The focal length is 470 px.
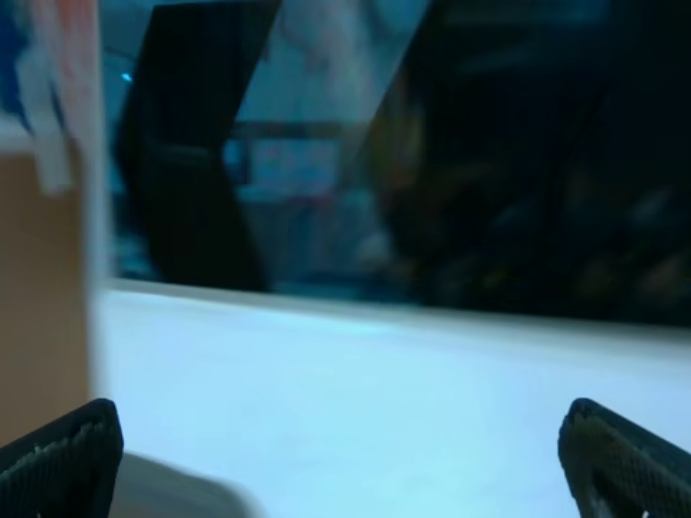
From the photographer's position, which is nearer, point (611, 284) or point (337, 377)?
point (611, 284)

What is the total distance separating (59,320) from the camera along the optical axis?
62.9 cm

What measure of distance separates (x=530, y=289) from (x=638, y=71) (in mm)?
264

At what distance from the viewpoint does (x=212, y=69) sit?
619mm

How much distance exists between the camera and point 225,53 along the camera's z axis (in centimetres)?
61.1

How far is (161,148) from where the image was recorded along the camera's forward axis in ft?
2.170

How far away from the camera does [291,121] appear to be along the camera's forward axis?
60.6cm

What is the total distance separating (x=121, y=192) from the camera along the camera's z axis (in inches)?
27.22

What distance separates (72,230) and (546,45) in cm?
64.2

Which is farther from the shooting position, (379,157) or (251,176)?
(251,176)

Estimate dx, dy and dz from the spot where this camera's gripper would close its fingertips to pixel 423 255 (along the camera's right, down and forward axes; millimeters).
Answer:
(102, -38, 501)

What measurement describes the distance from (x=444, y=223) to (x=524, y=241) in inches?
3.82

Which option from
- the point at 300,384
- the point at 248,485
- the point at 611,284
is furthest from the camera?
the point at 248,485

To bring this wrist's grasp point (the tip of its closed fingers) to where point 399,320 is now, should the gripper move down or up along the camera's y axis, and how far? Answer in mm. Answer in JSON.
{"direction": "down", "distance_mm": 46}

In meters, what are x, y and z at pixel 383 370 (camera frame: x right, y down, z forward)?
(0.051, 0.149, 0.628)

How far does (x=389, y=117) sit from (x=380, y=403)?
376 millimetres

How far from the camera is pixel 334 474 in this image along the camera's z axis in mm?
679

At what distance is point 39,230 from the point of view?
59.2cm

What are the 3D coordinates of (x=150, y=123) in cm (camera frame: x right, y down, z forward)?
(-27.8, -19.4, 65.8)

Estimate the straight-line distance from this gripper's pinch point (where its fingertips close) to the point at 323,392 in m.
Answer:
0.583

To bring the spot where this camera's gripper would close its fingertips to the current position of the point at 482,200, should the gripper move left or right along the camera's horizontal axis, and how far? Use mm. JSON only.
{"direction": "right", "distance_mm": 167}

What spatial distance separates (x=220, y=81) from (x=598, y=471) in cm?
63.8

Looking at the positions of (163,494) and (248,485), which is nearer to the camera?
(163,494)

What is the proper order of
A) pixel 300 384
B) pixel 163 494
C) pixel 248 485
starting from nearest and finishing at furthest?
pixel 163 494 < pixel 300 384 < pixel 248 485

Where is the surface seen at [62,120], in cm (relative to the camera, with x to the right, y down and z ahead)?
(-37.8, -18.6, 61.4)

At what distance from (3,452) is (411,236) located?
1.793ft

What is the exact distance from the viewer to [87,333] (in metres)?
0.676
